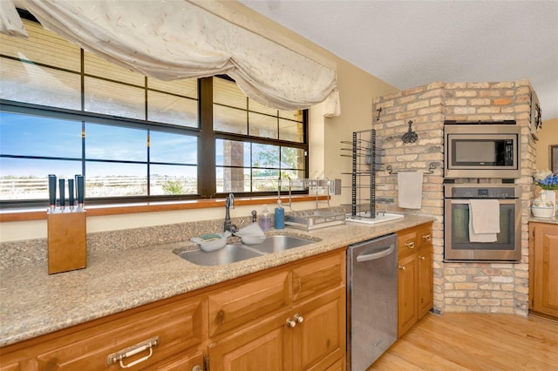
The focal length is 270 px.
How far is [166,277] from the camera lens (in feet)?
3.14

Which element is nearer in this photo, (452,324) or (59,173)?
(59,173)

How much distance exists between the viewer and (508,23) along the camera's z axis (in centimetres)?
217

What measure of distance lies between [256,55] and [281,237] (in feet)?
4.07

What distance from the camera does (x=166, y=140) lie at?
175cm

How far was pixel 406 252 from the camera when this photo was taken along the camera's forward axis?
210 cm

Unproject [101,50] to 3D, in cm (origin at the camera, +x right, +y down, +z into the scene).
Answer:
(-78, -59, 118)

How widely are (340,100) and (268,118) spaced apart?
83 cm

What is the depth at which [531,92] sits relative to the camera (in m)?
2.57

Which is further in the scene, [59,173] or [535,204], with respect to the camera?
[535,204]

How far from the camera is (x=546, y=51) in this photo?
2648 mm

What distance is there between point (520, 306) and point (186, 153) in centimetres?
323

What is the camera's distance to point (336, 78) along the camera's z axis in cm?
250

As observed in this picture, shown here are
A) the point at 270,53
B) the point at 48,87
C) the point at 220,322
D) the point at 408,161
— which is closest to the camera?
the point at 220,322

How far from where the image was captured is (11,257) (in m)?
1.07

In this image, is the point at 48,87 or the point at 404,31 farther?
the point at 404,31

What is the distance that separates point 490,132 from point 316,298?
2.33 metres

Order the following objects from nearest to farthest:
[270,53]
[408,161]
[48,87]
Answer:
[48,87] → [270,53] → [408,161]

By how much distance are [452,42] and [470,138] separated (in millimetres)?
881

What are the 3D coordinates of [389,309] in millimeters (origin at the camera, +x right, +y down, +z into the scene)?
(775, 874, 1881)

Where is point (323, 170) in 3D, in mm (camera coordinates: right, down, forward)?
(412, -143, 2504)

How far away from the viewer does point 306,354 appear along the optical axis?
1.35m

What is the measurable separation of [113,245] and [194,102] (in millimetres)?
1057
